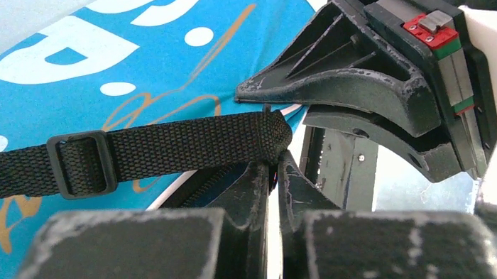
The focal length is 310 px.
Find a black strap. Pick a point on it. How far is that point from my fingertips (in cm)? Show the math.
Where the fingertips would meet: pixel (274, 154), depth: about 14.9 cm
Black strap: pixel (93, 160), depth: about 11.4 cm
Forward = object depth - fingertip depth = 11.4 - 14.9 = -3.5 cm
Right of the fingertips: about -6.8 cm
Down from the fingertips: about -0.2 cm
Straight-line distance = sqrt(forward^2 + right^2 + down^2) = sqrt((-3.5)^2 + (-6.8)^2 + (-0.2)^2) = 7.7 cm
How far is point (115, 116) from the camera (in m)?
0.165
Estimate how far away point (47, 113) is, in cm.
16.2
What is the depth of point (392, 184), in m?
0.507
